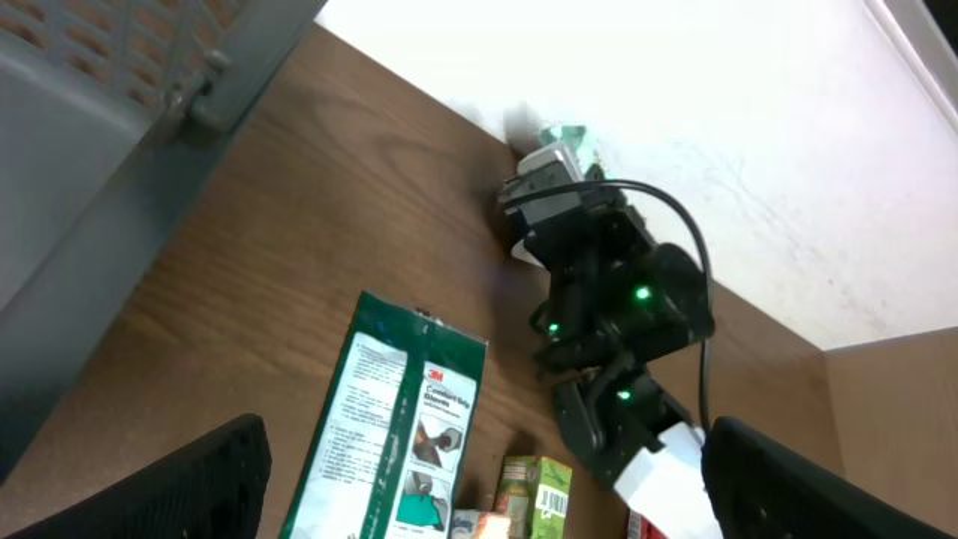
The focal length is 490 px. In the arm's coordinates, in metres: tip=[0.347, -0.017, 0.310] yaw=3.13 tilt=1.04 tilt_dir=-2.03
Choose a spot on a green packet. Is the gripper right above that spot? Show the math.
Green packet: pixel (386, 448)
Going straight down, the gripper lands at: (203, 474)
Gap right in the image ~ 0.127 m
Gap up in the image ~ 0.023 m
Image right, in the arm's axes = (cos(yaw), sin(yaw)) = (cos(3.13), sin(3.13)) = (-1.000, 0.012)
Image up, in the arm's axes = (-sin(yaw), cos(yaw)) = (-0.012, -1.000)
Move = gap right * image right + gap up * image up = 0.127 * (-1.000, 0.012) + 0.023 * (-0.012, -1.000) = (-0.127, -0.021) m
Target = tip + move = (0.347, -0.017) + (-0.127, -0.021) = (0.220, -0.038) m
Length of the move = sqrt((-0.127)**2 + (-0.021)**2) = 0.129 m
Lined up (within 0.02 m)? 0.129 >= 0.02, so no
